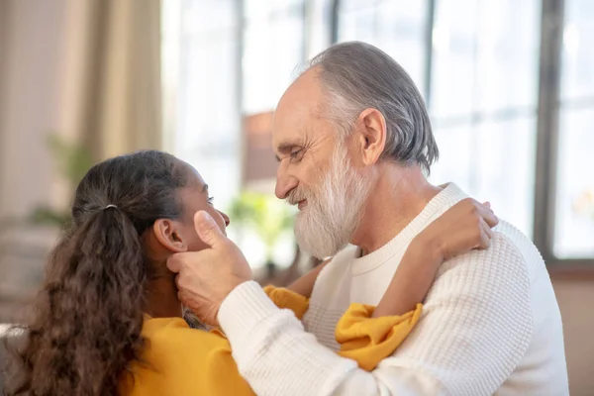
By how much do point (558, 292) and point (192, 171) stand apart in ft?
8.04

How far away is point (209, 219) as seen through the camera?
1789mm

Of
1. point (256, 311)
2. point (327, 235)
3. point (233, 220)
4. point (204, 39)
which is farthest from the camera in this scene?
point (204, 39)

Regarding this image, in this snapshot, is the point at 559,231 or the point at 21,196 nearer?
the point at 559,231

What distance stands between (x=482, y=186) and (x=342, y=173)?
2723mm

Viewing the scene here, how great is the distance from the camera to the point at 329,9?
605 centimetres

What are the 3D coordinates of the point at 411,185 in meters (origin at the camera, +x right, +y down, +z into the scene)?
(0.30, -0.03, 2.11)

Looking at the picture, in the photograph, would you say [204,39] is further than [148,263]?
Yes

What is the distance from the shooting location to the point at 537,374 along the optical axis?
178 cm

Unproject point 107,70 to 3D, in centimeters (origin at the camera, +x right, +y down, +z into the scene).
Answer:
(-174, -117, 746)

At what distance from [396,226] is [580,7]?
2631 mm

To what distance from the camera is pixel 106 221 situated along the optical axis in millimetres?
1805

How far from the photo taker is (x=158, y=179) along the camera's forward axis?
76.4 inches

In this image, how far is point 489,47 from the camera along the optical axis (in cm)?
468

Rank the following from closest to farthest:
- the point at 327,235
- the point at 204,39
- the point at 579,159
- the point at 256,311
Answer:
the point at 256,311
the point at 327,235
the point at 579,159
the point at 204,39

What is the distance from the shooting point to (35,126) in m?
7.99

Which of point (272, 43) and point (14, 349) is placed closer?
point (14, 349)

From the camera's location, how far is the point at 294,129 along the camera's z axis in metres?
2.11

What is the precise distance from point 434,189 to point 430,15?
3.24 metres

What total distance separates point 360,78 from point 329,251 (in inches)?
18.1

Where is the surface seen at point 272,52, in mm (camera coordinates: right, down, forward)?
(-198, -1184, 6633)

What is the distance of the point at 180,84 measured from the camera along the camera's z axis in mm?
7387

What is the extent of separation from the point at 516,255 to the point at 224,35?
5648 millimetres
